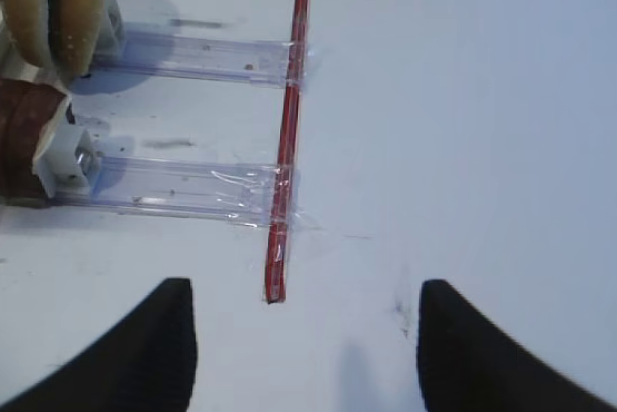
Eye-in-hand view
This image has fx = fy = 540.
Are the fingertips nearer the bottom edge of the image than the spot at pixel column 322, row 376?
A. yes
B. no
B.

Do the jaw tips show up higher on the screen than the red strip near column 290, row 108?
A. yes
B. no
B.

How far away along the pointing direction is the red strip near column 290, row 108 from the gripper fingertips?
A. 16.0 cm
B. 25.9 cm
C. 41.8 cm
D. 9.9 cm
B.

